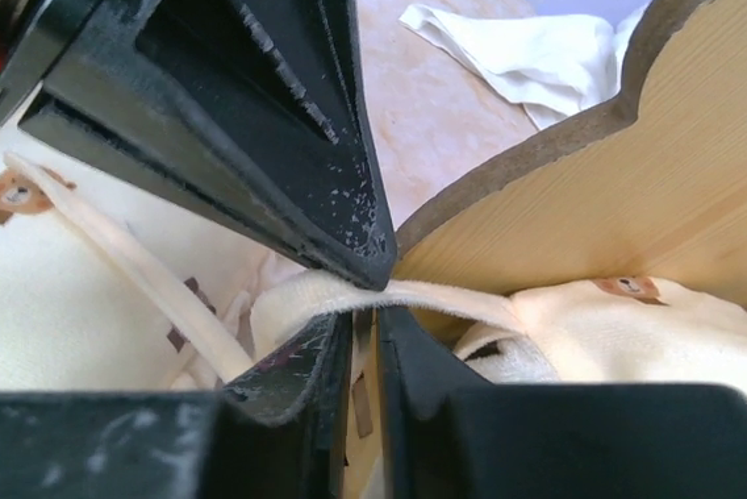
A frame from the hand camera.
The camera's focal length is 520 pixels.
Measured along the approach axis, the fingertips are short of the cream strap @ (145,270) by 3.1 cm.
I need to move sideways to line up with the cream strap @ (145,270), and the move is 8.4 cm to the left.
